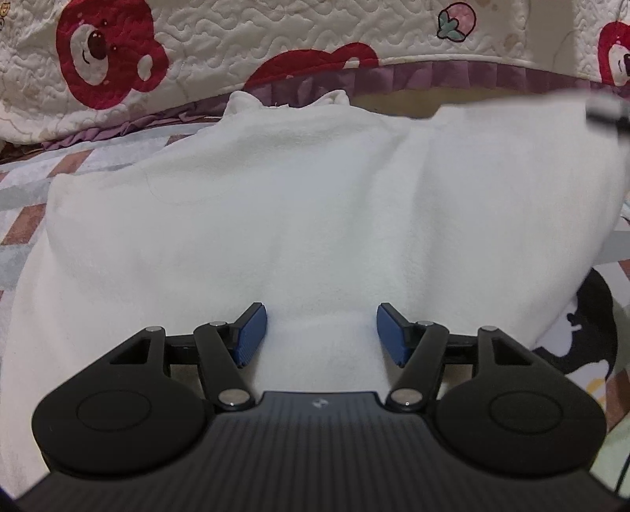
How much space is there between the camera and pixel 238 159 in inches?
9.53

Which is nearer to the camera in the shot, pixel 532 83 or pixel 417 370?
pixel 417 370

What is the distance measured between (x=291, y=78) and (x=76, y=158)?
348 millimetres

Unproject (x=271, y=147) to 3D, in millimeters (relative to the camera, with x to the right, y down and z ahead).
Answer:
(-42, -87, 249)

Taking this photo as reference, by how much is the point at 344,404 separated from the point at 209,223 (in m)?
0.169

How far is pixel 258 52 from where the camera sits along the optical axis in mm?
340

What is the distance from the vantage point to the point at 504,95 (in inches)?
15.13

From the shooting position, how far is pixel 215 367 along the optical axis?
0.243 feet

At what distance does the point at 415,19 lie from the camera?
1.026 feet

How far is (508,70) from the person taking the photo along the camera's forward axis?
348 millimetres

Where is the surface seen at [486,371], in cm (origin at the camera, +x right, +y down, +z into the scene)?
(4.5, 3.4, 6.6)

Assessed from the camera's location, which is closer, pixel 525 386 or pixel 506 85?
pixel 525 386

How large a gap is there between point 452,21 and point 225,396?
0.495 metres

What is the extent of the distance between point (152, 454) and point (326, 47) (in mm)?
440

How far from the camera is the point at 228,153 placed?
24.2 centimetres

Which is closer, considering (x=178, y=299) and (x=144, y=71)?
(x=178, y=299)

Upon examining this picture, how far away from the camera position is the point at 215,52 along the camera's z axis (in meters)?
0.328

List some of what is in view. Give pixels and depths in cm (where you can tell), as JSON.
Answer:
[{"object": "striped bed sheet", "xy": [23, 212]}, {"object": "purple frill", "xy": [287, 90], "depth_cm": 38.7}, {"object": "tan board", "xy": [432, 100], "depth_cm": 40.8}, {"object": "white fleece garment", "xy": [306, 220]}]
